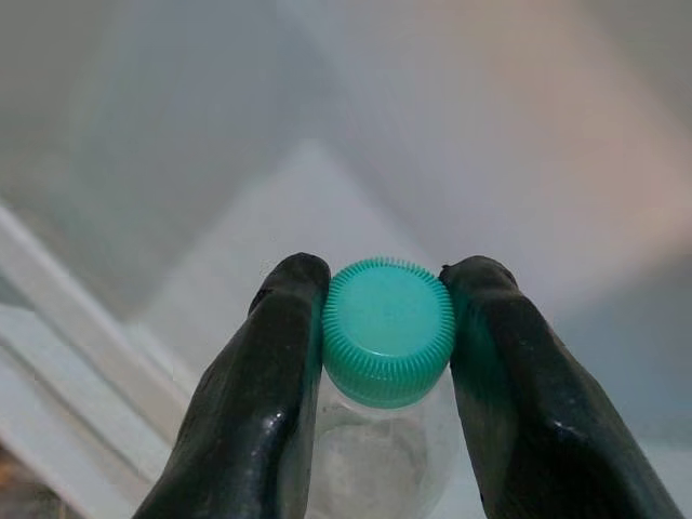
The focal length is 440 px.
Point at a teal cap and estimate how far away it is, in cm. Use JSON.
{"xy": [386, 330], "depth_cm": 8.5}
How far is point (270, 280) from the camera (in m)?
0.088
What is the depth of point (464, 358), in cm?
8.5
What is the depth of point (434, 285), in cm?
9.2
